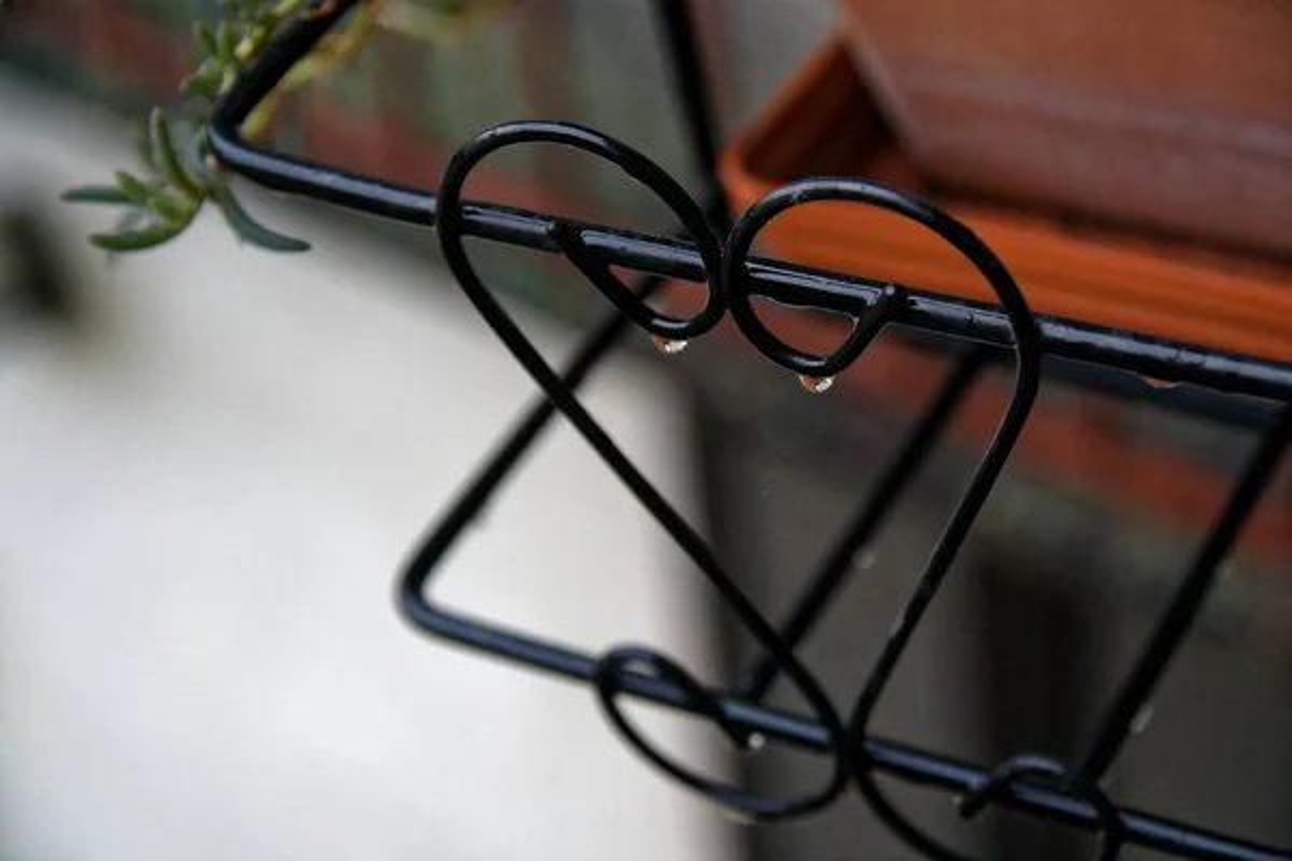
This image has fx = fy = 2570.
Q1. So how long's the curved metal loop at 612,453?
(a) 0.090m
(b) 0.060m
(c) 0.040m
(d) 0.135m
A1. d

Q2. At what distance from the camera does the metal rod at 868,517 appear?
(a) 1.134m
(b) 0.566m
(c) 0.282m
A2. b

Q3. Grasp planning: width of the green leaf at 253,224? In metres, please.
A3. 0.004m

